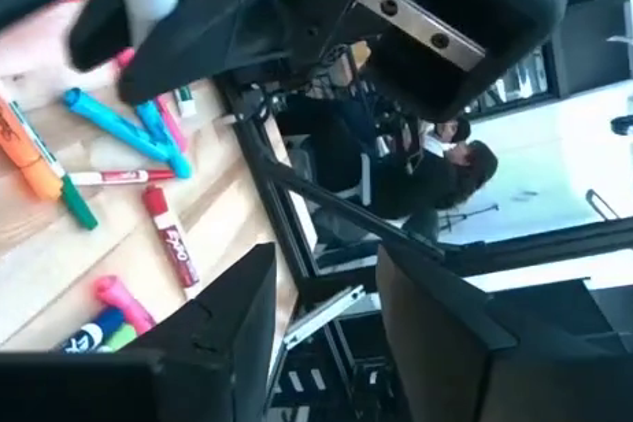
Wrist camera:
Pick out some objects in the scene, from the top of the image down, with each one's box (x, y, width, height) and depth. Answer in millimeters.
- blue marker: [63, 88, 107, 74], 347 mm
- blue marker: [136, 101, 56, 77], 434 mm
- red dry-erase marker: [69, 169, 106, 17], 347 mm
- red dry-erase marker: [142, 185, 57, 103], 420 mm
- pink highlighter: [95, 275, 61, 61], 335 mm
- blue marker: [58, 307, 67, 46], 323 mm

